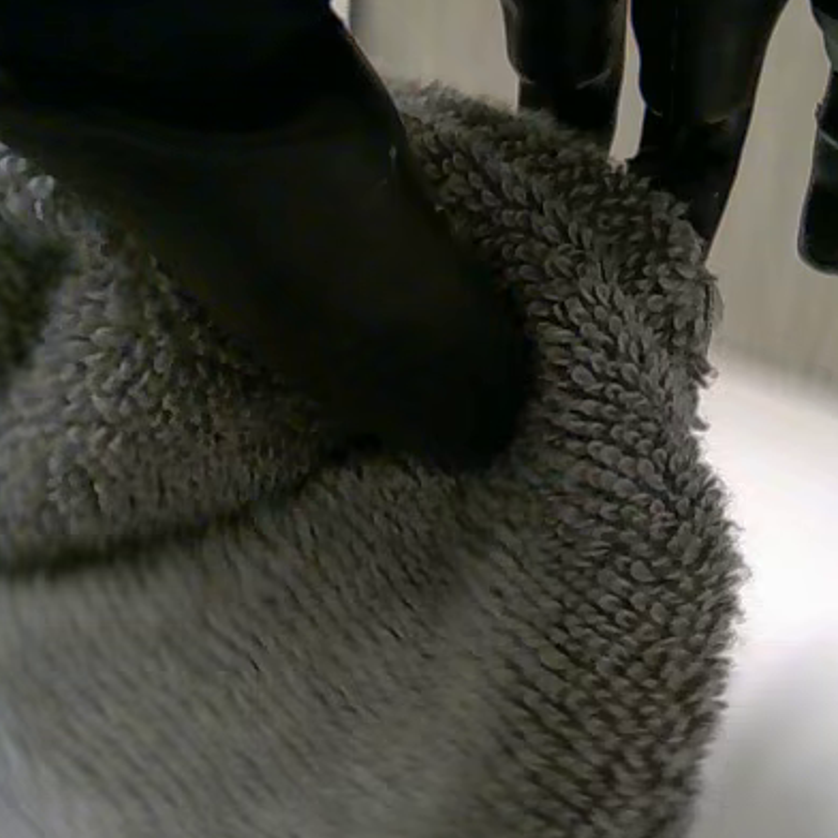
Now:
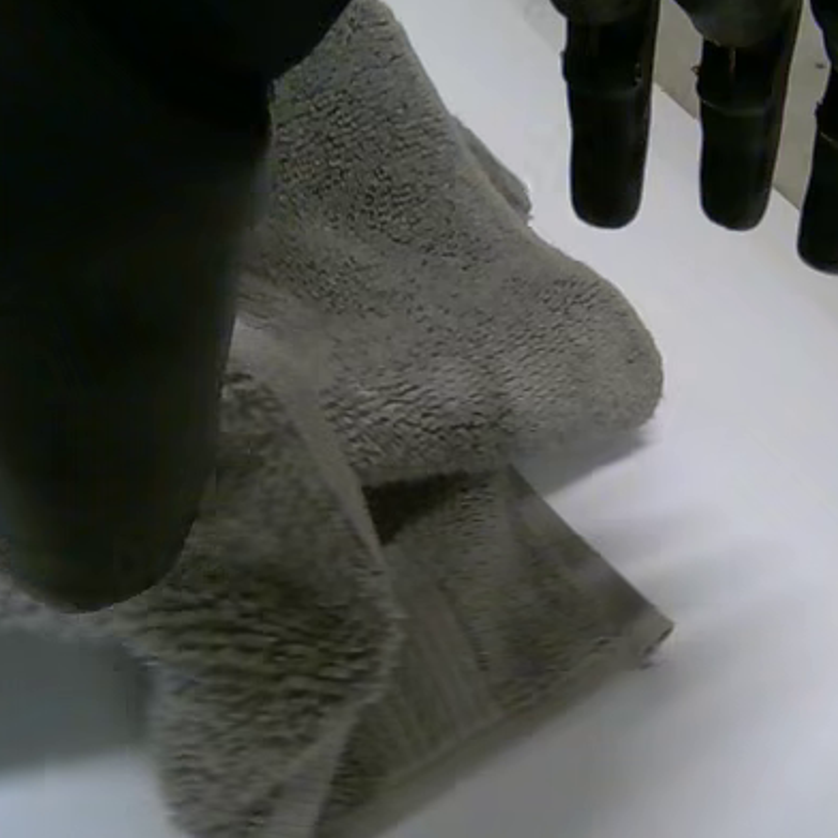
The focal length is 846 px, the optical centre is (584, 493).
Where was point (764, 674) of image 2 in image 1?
out of view
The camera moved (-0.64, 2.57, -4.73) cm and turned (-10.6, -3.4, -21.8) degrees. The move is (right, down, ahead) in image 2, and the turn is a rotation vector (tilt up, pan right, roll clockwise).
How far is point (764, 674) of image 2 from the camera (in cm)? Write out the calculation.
In image 1: out of view, so can't triangulate
Estimated depth ~ 34.3 cm
